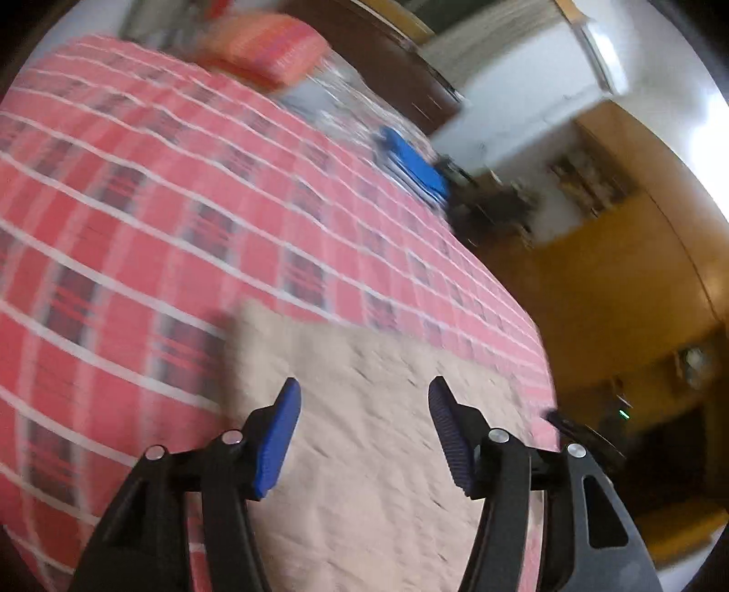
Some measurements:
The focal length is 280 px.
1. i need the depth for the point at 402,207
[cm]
around 41.6cm
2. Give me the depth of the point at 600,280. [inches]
around 51.9in
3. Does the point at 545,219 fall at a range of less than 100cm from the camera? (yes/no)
no
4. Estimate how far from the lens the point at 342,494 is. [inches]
around 6.3in
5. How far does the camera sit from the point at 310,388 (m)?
around 0.189m
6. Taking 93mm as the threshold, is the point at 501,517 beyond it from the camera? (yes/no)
no
